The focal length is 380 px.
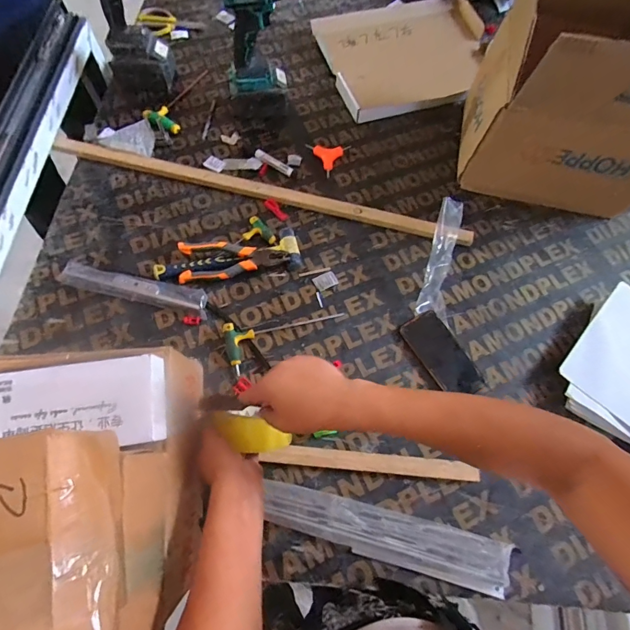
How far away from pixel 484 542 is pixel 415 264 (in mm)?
466

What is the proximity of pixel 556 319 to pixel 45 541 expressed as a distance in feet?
2.55

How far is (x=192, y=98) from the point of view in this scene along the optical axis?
87.0cm

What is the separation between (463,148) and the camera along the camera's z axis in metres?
0.79

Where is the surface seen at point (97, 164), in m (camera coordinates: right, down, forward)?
(-0.446, -0.309, 0.780)

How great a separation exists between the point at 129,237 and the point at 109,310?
0.506 feet

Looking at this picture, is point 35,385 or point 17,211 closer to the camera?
point 35,385

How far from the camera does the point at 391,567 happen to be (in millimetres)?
530

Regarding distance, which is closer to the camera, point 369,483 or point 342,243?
point 369,483

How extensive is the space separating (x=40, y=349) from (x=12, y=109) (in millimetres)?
478

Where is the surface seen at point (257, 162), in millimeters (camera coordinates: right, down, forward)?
(-119, -318, 794)

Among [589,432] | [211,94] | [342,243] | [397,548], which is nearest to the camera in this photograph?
[589,432]

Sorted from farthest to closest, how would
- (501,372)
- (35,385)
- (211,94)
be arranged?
(211,94) > (501,372) > (35,385)

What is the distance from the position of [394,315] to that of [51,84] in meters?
0.84

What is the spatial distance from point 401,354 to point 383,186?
374 mm

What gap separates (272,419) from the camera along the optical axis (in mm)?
410

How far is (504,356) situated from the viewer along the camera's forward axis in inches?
26.28

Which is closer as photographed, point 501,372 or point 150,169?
point 501,372

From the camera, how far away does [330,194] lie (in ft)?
2.63

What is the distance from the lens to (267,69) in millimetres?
776

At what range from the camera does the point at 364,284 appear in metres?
0.71

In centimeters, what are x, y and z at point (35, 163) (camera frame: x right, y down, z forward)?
(-53.3, -28.9, 72.8)

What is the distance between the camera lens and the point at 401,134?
0.88 meters
